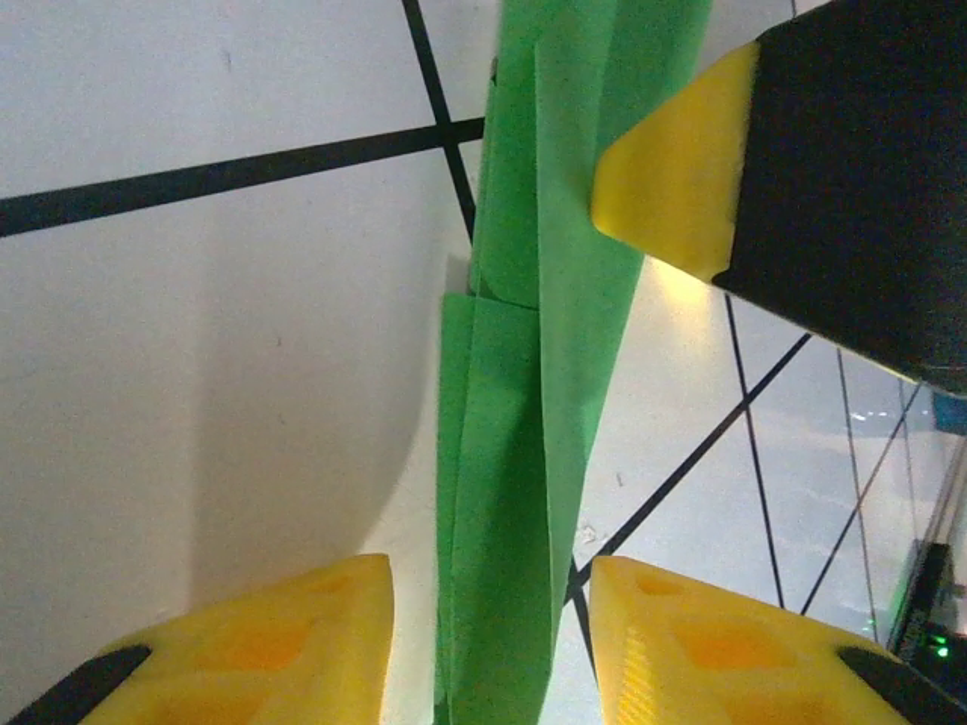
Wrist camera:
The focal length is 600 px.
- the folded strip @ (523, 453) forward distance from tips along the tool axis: 3.0 centimetres
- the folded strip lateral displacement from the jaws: Right: 0.7 centimetres
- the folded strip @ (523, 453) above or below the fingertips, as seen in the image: Above
